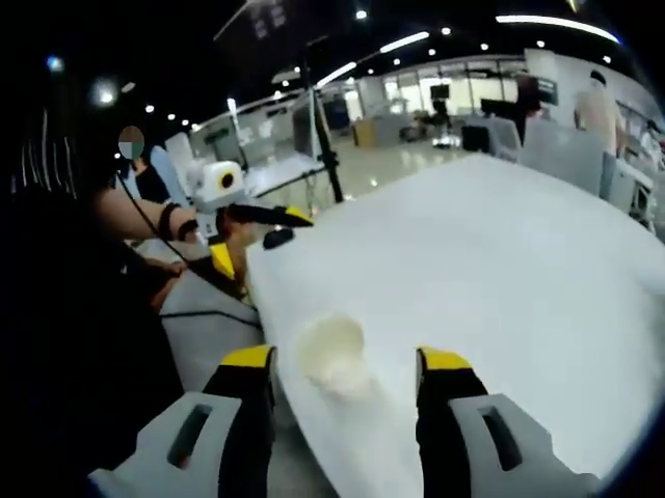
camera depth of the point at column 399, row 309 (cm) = 34.0
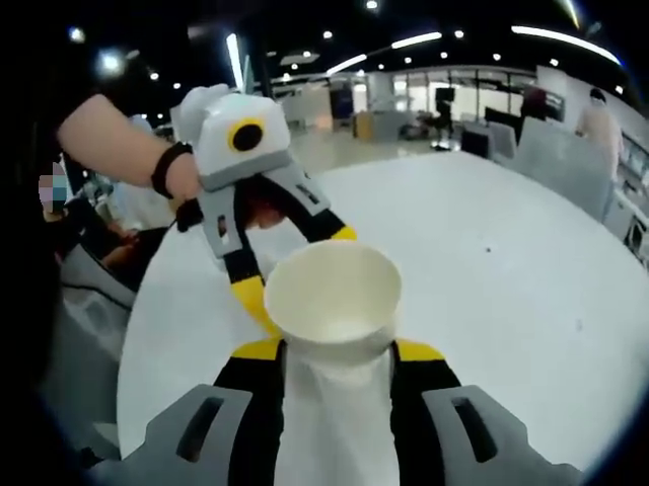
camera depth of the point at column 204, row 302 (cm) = 25.3
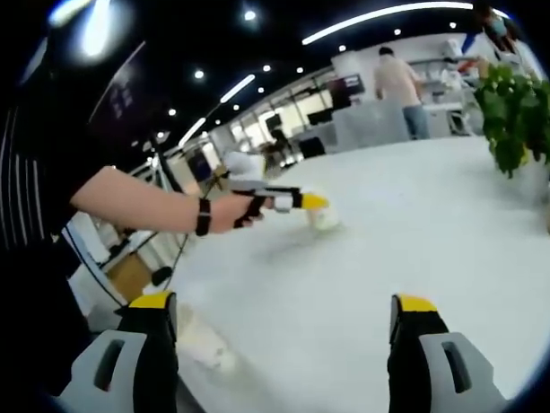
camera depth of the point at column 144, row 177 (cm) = 504.2
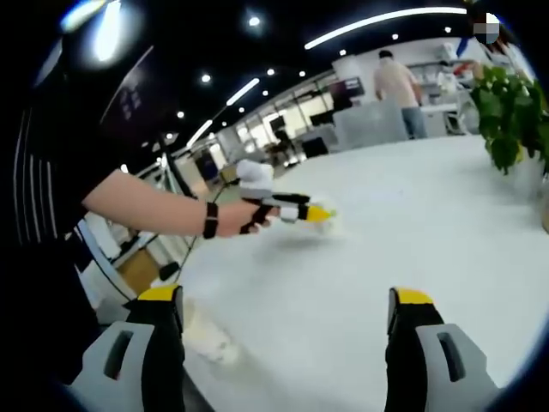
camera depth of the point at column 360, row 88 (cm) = 232.6
